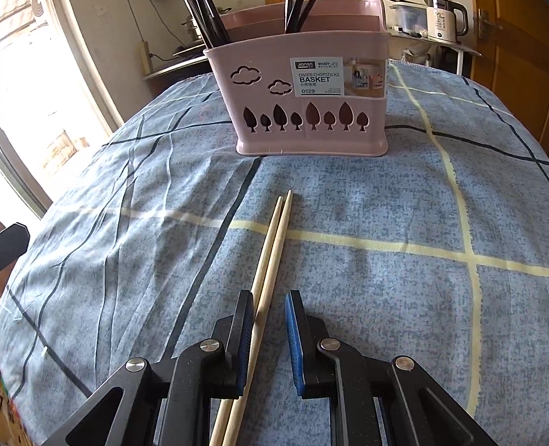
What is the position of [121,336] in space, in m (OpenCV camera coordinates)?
(-0.102, 0.075, 0.126)

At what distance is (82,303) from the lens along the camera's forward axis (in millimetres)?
147

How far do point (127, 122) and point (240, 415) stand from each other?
1.786 ft

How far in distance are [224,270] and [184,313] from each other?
37 millimetres

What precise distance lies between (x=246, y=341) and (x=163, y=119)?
0.390 meters

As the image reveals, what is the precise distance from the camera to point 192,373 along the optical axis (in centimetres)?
6.0

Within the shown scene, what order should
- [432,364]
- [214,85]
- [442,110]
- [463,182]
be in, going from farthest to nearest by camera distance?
[214,85] > [442,110] > [463,182] > [432,364]

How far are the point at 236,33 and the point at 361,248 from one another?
0.213 meters

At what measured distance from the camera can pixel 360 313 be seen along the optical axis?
0.376ft

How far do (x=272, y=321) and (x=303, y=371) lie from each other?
0.178 ft

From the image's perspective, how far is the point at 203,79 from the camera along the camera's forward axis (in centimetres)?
48.8

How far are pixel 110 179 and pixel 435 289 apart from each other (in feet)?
1.166

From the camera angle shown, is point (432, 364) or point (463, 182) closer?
point (432, 364)

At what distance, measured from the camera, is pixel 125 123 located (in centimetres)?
42.2

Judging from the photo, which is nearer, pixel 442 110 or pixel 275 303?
pixel 275 303

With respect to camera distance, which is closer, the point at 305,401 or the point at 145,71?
the point at 305,401

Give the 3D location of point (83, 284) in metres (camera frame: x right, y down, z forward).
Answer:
(-0.168, 0.051, 0.160)

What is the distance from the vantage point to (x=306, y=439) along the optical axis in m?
0.078

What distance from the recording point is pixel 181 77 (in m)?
1.281

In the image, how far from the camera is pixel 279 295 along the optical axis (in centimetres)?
13.0

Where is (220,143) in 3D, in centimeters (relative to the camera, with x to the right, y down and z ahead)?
(-5.9, -8.9, 25.6)

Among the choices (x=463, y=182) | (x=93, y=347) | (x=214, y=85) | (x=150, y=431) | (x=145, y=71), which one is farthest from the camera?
(x=145, y=71)

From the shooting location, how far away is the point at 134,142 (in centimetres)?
32.6
